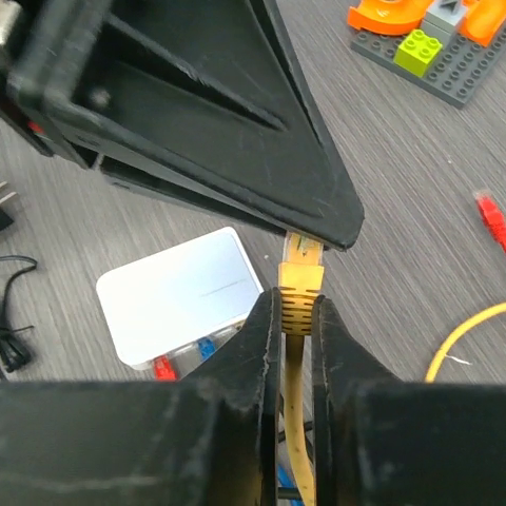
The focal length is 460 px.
From one end to the other, the white rounded plastic switch box at pixel <176, 295> is roughly 0.103 m.
The depth of the white rounded plastic switch box at pixel <176, 295> is 0.313 m.
